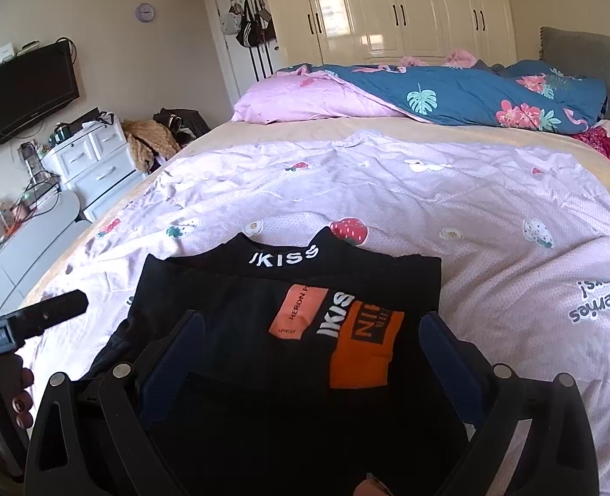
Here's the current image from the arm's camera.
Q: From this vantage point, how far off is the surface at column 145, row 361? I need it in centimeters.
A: Roughly 7.2 centimeters from the viewpoint.
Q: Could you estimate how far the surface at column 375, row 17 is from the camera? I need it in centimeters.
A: It's 166.1 centimeters away.
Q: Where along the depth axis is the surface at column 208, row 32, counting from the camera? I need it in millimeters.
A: 2345 millimeters or so.
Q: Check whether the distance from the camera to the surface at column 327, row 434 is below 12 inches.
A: Yes
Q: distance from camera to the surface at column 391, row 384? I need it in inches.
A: About 7.2 inches from the camera.
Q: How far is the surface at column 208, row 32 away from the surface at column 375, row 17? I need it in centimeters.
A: About 205.8 centimeters, straight-line.
